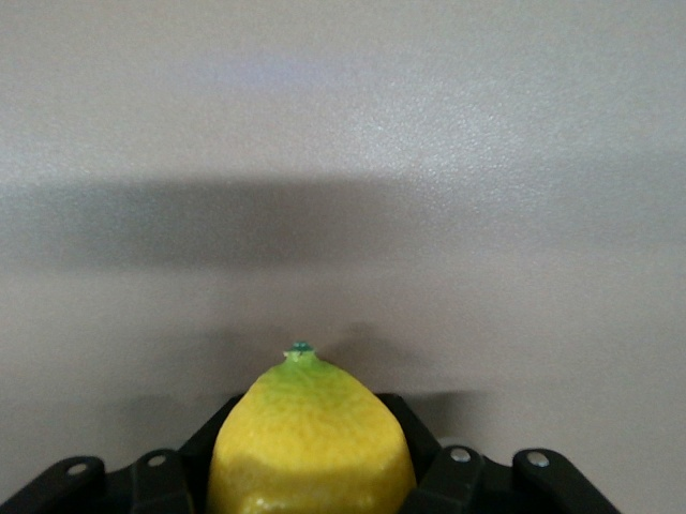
### Checking: how far is the lemon at (310, 440) from my camera right now (millimeters)?
Roughly 104 millimeters.

### Checking: how far is the surface at (596, 470) from my camera right now (millimeters)?
Roughly 152 millimeters.

### Checking: how far is the surface at (353, 194) from my camera right now (millimeters)?
Roughly 134 millimeters.

### Checking: how far is the surface at (106, 130) from my camera right now (millimeters)?
Roughly 131 millimeters.

### Checking: how far is the surface at (477, 112) from my camera right now (millimeters)?
Roughly 130 millimeters.

